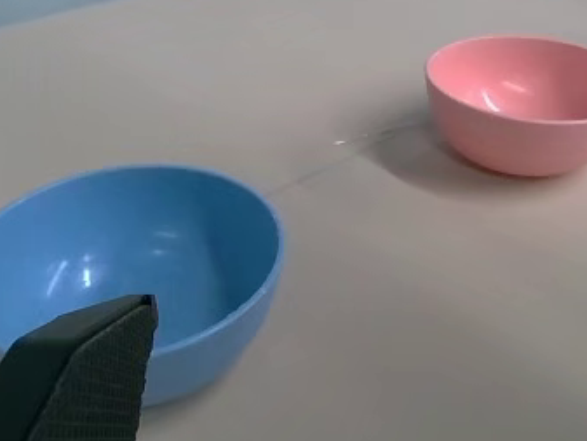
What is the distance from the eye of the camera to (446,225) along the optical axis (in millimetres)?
390

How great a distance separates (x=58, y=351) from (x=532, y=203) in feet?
1.219

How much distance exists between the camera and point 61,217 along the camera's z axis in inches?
13.31

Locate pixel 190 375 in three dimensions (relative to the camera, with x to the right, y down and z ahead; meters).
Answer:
(-0.039, 0.060, 0.263)

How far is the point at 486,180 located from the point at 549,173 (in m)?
0.038

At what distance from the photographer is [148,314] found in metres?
0.103

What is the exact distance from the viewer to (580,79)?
45.6 cm

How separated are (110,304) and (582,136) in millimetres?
344

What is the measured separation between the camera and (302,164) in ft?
1.469

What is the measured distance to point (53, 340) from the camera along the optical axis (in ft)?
0.253

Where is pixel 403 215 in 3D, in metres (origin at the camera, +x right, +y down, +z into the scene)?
(0.064, -0.003, 0.399)

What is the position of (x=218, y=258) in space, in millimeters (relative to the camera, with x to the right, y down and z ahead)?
(-36, 19, 331)

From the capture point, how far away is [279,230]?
296 millimetres

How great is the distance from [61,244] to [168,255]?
0.166 feet

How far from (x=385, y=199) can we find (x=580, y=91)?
16.2 centimetres

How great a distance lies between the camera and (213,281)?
32.9 centimetres

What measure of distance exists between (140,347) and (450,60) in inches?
16.19

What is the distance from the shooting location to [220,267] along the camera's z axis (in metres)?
0.330
